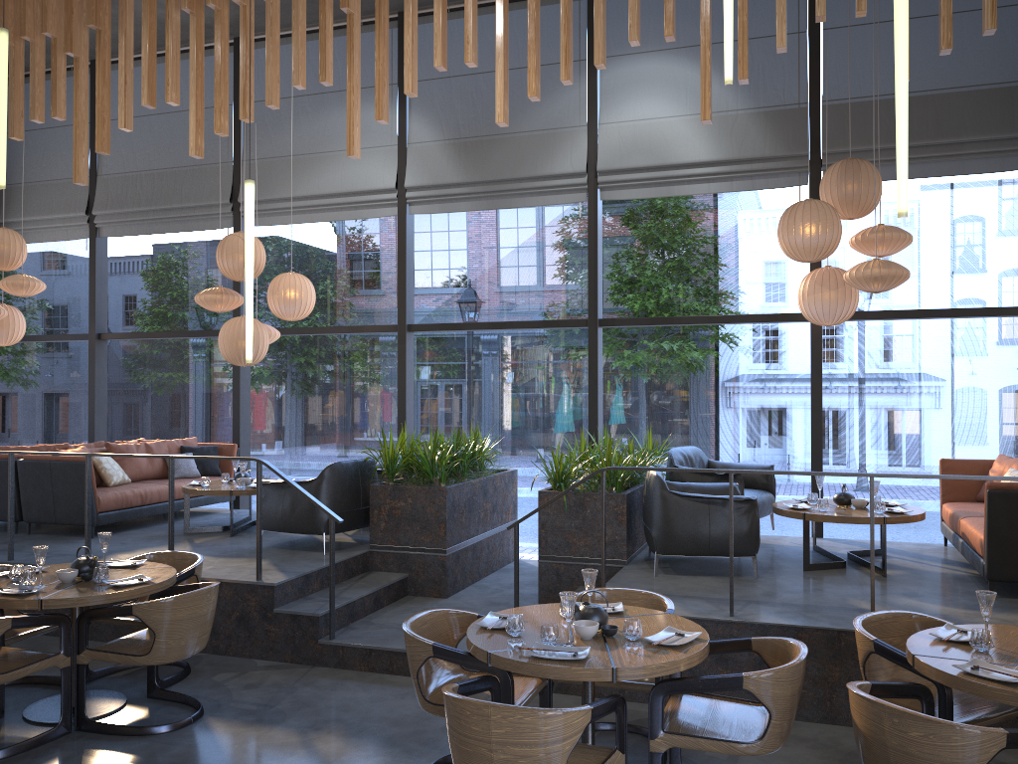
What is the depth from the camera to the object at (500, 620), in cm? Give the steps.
Edges: (477, 621), (523, 623)
Actual size across the line of sight ≈ 21.7 cm
Size in the image = √((523 - 477)² + (623 - 621)²) = 46 px
Focal length ≈ 880 px
Depth = focal length × actual size / size in the image = 880 × 21.7 / 46 = 415.1 cm
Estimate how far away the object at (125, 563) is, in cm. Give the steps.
Edges: (105, 563), (144, 563)
Actual size across the line of sight ≈ 24.5 cm
Size in the image = 144 - 105 = 39 px
Depth = focal length × actual size / size in the image = 880 × 24.5 / 39 = 552.8 cm
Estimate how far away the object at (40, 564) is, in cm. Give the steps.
Edges: (37, 544), (41, 583)
Actual size across the line of sight ≈ 22.0 cm
Size in the image = √((41 - 37)² + (583 - 544)²) = 39 px
Depth = focal length × actual size / size in the image = 880 × 22.0 / 39 = 496.4 cm
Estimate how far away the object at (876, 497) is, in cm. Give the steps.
Edges: (877, 479), (877, 512)
Actual size across the line of sight ≈ 24.2 cm
Size in the image = 512 - 479 = 33 px
Depth = focal length × actual size / size in the image = 880 × 24.2 / 33 = 645.3 cm
